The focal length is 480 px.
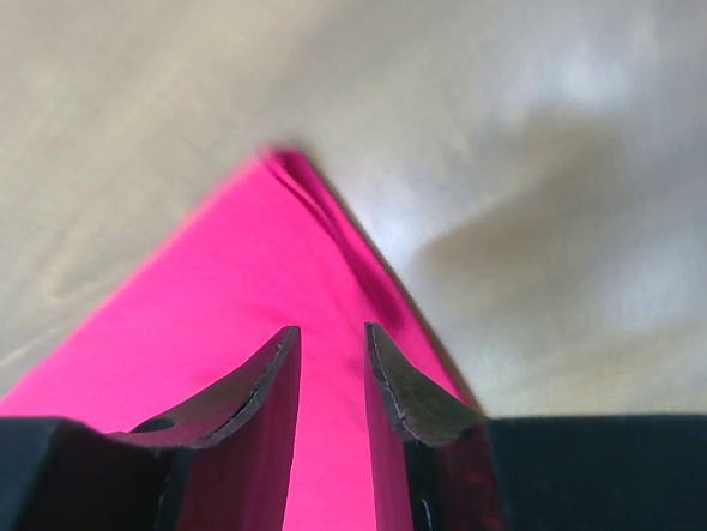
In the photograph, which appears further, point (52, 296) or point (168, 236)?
point (52, 296)

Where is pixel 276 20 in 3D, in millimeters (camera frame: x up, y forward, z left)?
(105, 203, 33)

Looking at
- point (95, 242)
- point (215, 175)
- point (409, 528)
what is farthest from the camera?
point (95, 242)

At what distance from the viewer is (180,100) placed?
0.763 feet

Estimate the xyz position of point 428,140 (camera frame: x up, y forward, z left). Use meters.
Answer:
(0.049, 0.189, -0.030)

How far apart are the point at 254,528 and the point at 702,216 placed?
0.167 metres

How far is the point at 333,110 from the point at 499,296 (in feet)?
0.340

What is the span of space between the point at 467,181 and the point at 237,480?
0.149 meters

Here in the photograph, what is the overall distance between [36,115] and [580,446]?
33.3 cm

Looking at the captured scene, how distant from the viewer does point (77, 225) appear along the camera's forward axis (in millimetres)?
284

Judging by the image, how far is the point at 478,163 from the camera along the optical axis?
183 millimetres

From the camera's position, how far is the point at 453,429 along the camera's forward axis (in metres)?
0.069

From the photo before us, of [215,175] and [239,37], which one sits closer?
[239,37]

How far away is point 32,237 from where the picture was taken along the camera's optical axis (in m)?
0.304

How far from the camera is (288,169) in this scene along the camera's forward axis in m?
0.217

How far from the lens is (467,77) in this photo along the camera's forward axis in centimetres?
17.8

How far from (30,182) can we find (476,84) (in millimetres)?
274

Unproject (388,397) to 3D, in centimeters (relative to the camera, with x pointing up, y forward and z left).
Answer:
(-2.5, 8.8, -0.7)

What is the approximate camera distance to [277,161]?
21.8cm

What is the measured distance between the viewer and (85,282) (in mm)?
293

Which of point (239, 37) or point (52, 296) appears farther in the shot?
point (52, 296)

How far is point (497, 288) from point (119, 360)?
0.757 feet

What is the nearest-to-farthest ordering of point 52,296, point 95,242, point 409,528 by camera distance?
point 409,528 → point 95,242 → point 52,296
